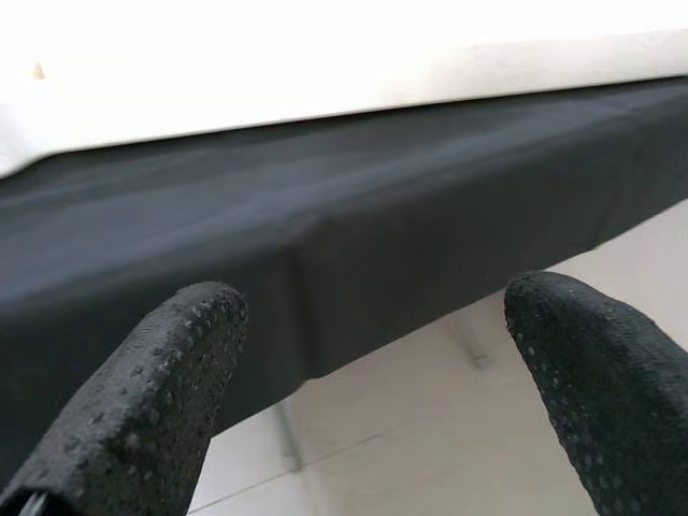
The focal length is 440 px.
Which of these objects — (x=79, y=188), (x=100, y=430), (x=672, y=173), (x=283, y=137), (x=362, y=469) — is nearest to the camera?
(x=100, y=430)

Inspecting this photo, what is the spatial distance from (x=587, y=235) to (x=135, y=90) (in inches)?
11.29

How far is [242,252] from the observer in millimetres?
185

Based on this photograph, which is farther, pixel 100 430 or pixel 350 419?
pixel 350 419

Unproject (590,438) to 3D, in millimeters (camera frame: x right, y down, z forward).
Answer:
(39, 29, 70)

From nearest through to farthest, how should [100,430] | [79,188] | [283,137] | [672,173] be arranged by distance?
[100,430], [79,188], [283,137], [672,173]

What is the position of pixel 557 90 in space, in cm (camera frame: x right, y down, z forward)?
(14.0, -11.4, 29.6)

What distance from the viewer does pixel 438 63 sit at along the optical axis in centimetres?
25.2

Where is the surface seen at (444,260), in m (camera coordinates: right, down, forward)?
(0.052, 0.001, 0.243)

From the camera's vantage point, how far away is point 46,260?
169 millimetres

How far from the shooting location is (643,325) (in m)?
0.070

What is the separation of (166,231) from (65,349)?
2.30 inches

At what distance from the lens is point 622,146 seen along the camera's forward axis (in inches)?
10.72

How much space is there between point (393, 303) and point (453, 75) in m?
0.140

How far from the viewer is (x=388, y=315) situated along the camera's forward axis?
242 millimetres

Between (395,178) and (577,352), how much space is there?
153 mm

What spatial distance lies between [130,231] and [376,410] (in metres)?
0.716

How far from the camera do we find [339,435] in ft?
2.604

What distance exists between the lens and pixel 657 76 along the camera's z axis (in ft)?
1.032

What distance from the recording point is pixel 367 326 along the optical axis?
0.782ft

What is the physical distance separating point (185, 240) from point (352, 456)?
2.276 feet

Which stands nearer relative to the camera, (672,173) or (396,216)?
(396,216)
